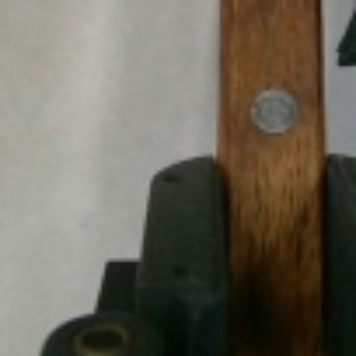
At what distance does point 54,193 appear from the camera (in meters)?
0.157

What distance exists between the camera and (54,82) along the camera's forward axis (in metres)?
0.158

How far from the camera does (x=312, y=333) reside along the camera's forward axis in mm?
84

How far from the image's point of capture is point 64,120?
0.516ft

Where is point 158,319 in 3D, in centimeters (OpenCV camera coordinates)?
(-0.2, 1.3, 7.0)

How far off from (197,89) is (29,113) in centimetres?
3.5

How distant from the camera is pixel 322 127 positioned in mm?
85

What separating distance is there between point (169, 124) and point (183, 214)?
7.4 cm

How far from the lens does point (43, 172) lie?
0.516 feet

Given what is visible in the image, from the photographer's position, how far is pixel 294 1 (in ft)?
0.277

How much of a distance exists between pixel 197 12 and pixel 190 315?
98 millimetres

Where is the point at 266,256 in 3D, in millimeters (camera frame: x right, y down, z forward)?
(10, 9, 84)

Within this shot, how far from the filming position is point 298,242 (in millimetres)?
84

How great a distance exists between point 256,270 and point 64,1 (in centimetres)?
9.4

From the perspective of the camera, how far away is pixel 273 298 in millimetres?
84

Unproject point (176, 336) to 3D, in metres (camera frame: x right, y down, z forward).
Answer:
(0.000, 0.014, 0.069)
